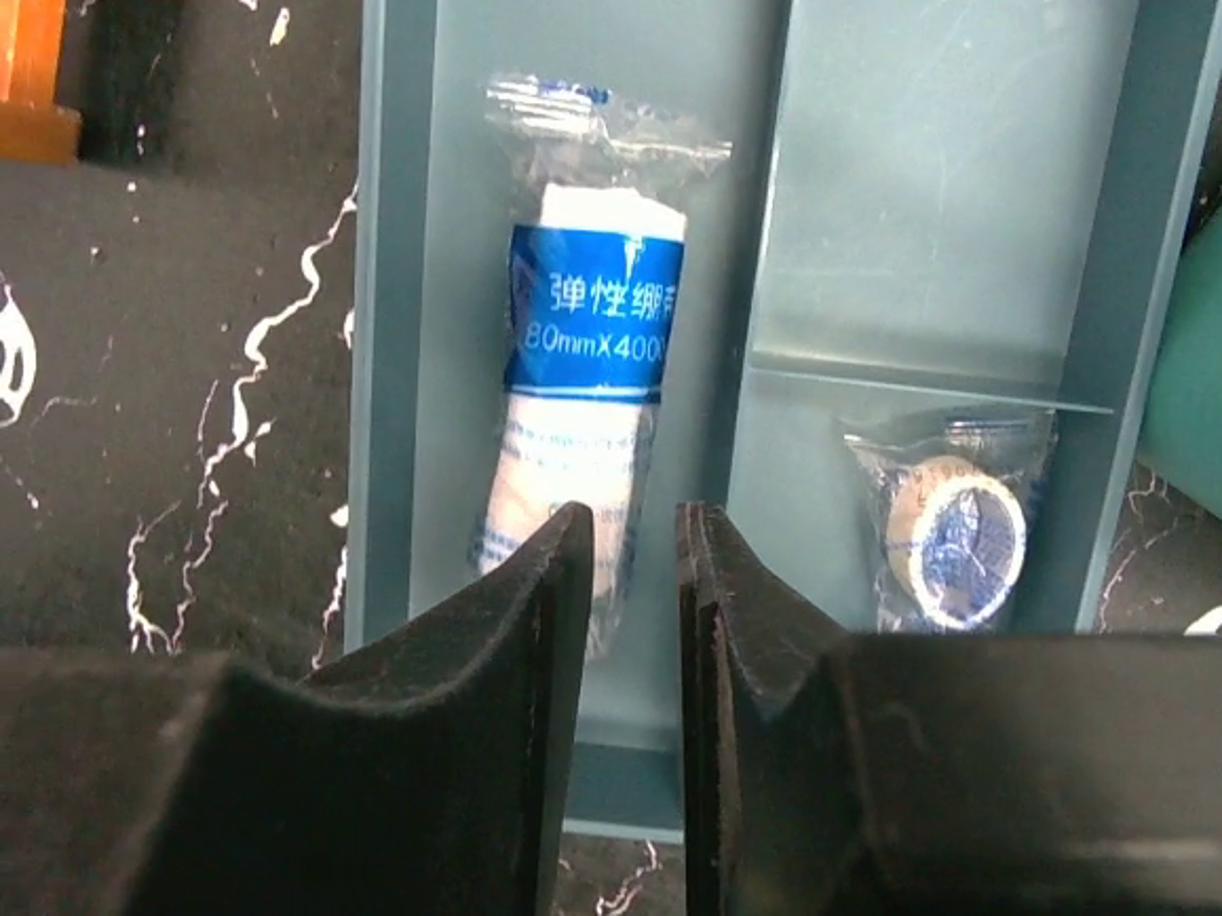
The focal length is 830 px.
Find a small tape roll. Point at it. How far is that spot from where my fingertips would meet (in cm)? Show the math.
Where the fingertips would meet: pixel (631, 517), depth ≈ 14.9 cm
Small tape roll: pixel (955, 522), depth ≈ 18.3 cm
Forward = object depth - fingertip depth = 18.3 - 14.9 = 3.4 cm
Right of the fingertips ≈ 6.9 cm
Down from the fingertips ≈ 0.5 cm
Total distance = sqrt(forward^2 + right^2 + down^2) = sqrt(3.4^2 + 6.9^2 + 0.5^2) = 7.7 cm
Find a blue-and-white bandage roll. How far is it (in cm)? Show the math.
Location: (598, 262)
Edges: (507, 406), (653, 429)
Size in pixels = sqrt((653 - 507)^2 + (429 - 406)^2) = 148 px
Actual size ≈ 2.9 cm
Depth = focal length * actual size / size in pixels = 830 * 2.9 / 148 = 16.3 cm
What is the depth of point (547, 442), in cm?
16.3
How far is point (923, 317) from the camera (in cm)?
18.5
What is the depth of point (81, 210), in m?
0.185
